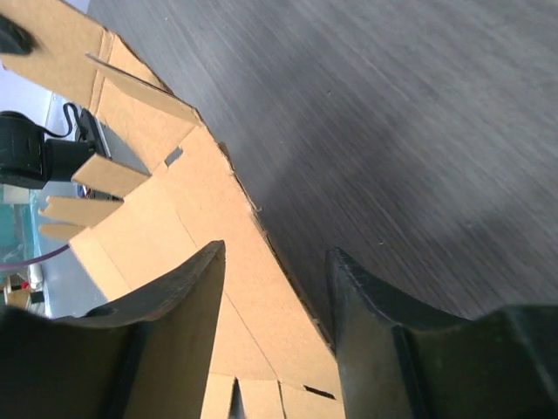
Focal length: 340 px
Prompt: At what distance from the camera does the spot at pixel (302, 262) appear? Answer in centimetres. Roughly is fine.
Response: 24

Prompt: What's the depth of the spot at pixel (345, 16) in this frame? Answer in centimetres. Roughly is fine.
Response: 21

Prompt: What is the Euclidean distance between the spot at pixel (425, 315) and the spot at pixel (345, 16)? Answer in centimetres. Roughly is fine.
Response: 20

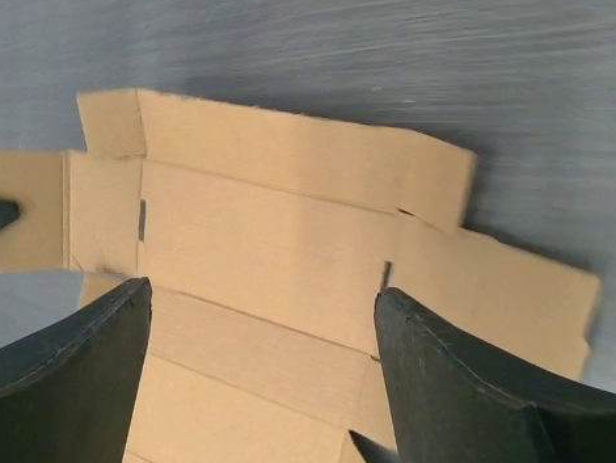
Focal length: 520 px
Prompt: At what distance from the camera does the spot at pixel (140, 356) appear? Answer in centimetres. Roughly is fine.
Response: 14

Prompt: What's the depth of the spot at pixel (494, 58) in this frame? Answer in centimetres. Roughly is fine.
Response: 27

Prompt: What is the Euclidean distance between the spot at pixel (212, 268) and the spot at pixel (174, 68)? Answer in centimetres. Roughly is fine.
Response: 17

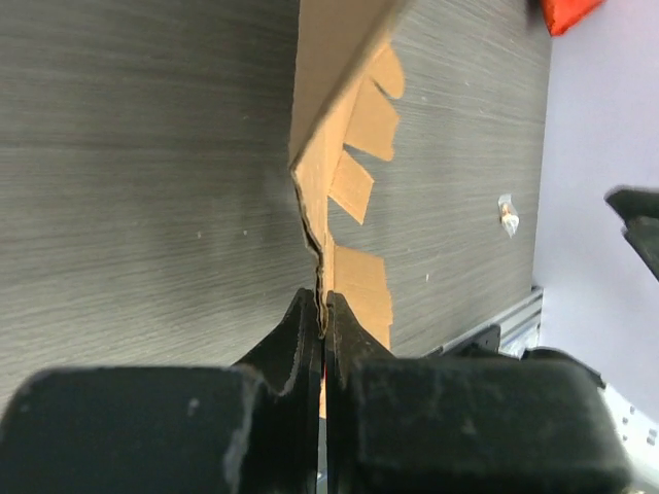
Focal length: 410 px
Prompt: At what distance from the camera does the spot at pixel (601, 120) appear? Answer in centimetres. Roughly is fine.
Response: 65

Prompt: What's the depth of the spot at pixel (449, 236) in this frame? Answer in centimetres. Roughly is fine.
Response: 49

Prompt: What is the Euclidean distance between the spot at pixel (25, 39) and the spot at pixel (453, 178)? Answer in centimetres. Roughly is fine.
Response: 41

